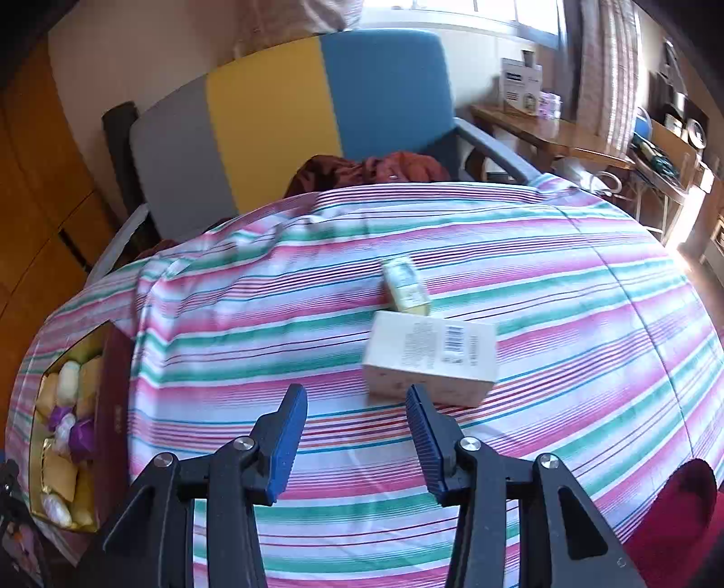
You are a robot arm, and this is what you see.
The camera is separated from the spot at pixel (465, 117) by 88.9 centimeters.
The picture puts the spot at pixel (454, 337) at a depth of 19.4 centimeters.
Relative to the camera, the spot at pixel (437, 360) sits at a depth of 18.6 centimeters.
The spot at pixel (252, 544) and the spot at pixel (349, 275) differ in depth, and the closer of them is the spot at pixel (252, 544).
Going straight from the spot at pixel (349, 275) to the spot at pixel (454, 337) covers 16.1 centimeters.
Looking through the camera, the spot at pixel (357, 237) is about 35.5 centimeters away.
